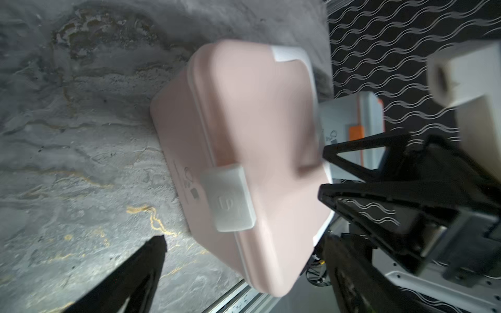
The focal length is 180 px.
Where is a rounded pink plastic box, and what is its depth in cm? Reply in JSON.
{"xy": [233, 113], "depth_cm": 12.9}
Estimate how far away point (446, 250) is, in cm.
11.9
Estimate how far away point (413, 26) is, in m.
0.549
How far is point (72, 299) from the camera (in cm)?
17.1
